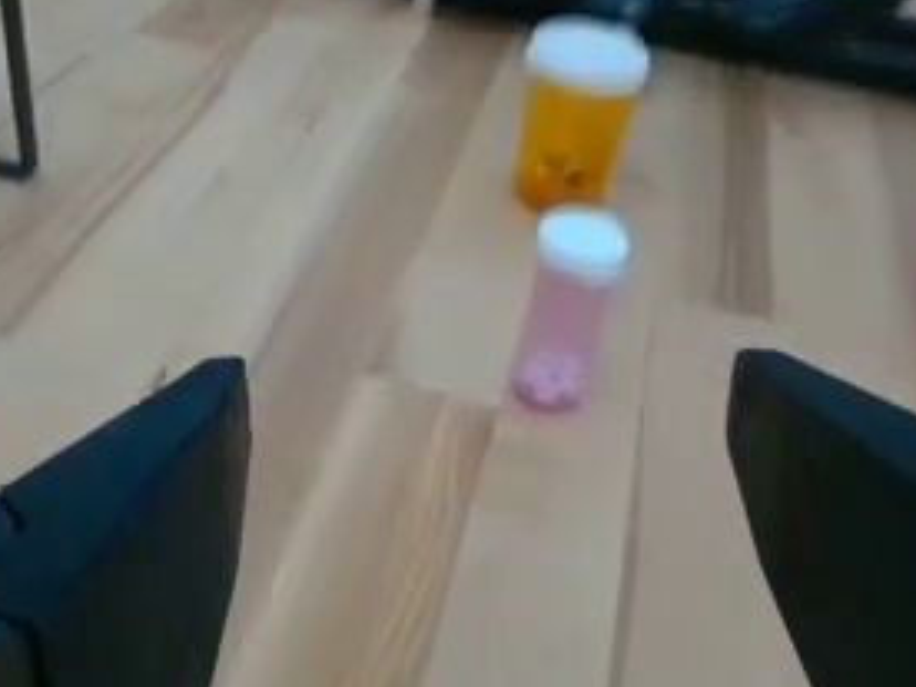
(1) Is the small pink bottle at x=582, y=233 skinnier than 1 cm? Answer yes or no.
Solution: No.
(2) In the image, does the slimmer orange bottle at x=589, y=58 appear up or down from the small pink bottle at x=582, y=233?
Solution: Up.
